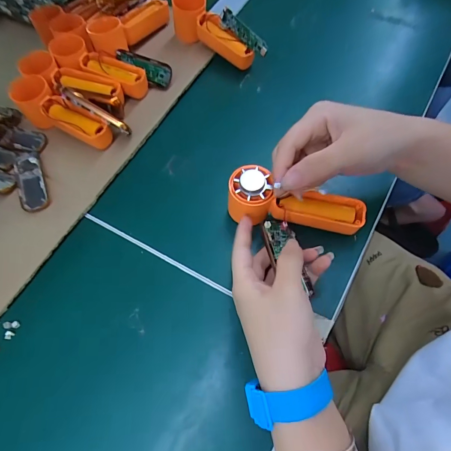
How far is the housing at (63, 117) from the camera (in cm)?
36.3
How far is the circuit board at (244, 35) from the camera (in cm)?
39.0
